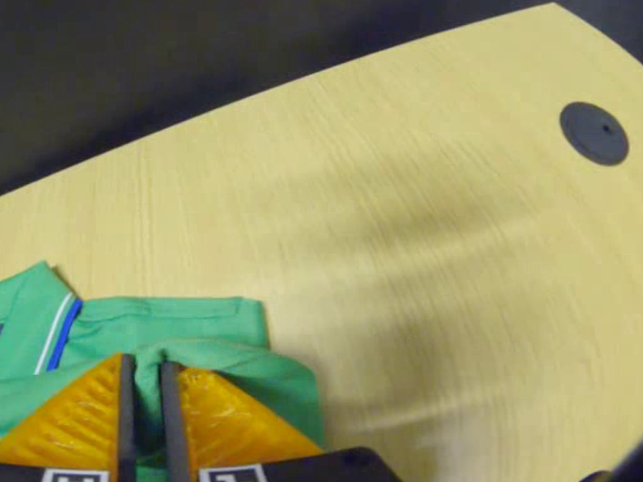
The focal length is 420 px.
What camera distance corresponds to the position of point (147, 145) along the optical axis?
0.259 metres

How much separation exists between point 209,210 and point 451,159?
0.478 feet

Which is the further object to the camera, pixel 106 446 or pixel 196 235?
pixel 196 235

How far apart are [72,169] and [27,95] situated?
77mm

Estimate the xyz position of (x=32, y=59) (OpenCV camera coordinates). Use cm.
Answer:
(-16.8, -12.9, 17.9)

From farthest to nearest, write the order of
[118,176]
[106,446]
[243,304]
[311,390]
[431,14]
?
1. [431,14]
2. [118,176]
3. [243,304]
4. [311,390]
5. [106,446]

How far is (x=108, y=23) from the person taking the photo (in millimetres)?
185

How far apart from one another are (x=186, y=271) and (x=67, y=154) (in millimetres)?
161

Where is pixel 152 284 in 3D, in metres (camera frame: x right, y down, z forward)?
(-0.088, 0.028, 0.202)

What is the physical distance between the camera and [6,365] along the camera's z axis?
6.54 inches

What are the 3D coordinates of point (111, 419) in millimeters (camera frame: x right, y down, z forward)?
(-51, 58, 92)

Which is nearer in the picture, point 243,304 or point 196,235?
point 243,304

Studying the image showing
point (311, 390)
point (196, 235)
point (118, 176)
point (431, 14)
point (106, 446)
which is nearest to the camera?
point (106, 446)

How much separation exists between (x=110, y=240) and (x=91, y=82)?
122 millimetres

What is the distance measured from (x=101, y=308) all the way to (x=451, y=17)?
36.3 centimetres

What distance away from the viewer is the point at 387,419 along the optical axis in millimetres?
160

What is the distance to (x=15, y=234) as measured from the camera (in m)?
0.227

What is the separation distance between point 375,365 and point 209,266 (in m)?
0.102

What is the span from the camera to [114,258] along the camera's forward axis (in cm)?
21.2

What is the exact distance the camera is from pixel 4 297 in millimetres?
190

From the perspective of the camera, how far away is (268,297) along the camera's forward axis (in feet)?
0.635

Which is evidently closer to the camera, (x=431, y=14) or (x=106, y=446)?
(x=106, y=446)

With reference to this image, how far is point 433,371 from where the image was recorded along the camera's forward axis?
169 mm
